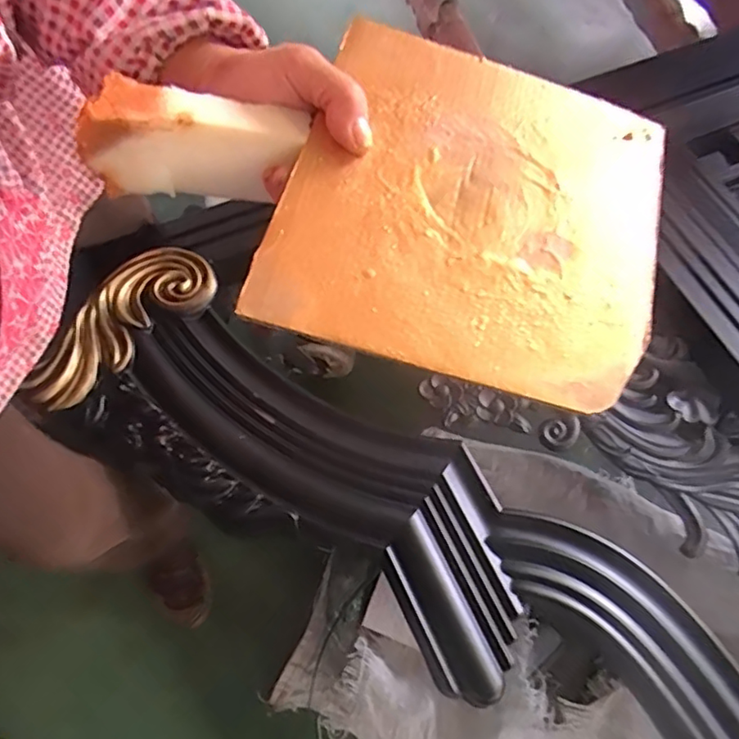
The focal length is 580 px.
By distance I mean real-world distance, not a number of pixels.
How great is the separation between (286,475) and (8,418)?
1.010 ft

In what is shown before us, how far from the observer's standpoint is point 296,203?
271 millimetres

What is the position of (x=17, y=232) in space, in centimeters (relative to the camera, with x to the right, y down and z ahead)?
(-27.3, -10.6, 45.0)

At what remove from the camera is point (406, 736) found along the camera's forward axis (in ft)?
2.538

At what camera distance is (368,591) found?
85.6 centimetres

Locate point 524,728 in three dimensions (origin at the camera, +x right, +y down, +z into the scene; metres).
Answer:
(0.208, 0.482, 0.765)

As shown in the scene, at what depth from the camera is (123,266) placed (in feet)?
2.705

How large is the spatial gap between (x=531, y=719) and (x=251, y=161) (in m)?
0.795

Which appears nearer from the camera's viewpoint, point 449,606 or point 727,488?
point 449,606

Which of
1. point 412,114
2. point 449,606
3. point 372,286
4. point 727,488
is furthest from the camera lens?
point 727,488

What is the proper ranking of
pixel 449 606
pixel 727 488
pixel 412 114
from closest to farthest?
1. pixel 412 114
2. pixel 449 606
3. pixel 727 488

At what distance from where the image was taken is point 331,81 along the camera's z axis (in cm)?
26.9

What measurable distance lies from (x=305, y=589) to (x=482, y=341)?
80.8 centimetres

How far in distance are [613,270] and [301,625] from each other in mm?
846

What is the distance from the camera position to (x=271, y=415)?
2.463 feet

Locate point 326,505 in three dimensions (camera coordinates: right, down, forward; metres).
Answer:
(-0.052, 0.167, 0.706)

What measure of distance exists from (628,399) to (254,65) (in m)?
0.696

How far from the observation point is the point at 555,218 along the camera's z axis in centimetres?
28.7

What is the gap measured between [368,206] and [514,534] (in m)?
0.527

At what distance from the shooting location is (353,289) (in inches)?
10.28

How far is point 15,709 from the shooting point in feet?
2.935

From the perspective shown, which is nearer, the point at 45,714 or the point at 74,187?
the point at 74,187

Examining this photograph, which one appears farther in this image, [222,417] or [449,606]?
[222,417]
